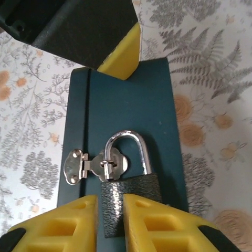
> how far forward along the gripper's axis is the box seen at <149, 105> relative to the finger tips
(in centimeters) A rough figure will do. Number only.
6
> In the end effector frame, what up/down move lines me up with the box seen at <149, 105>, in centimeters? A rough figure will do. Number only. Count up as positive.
+3
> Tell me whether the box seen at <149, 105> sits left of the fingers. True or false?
False.
